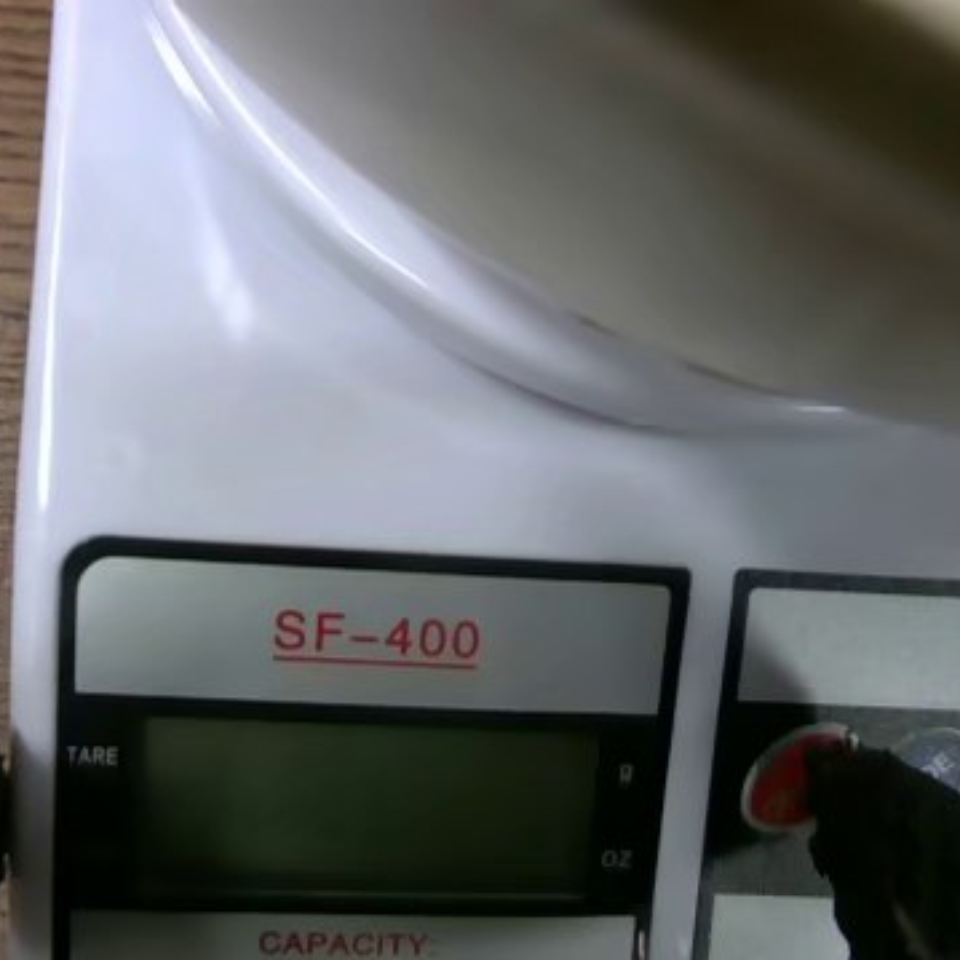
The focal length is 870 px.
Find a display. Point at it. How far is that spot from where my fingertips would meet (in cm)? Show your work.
Where the fingertips would meet: pixel (423, 788), depth ≈ 9.5 cm
Display: pixel (338, 814), depth ≈ 9.6 cm
Ahead = object depth - fingertip depth = 9.6 - 9.5 = 0.1 cm
Right of the fingertips ≈ -0.9 cm
Down from the fingertips ≈ 0.3 cm
Straight-line distance = sqrt(ahead^2 + right^2 + down^2) = sqrt(0.1^2 + (-0.9)^2 + 0.3^2) = 1.0 cm
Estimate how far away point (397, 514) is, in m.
0.094
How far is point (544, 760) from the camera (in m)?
0.097
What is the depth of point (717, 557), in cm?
9.7
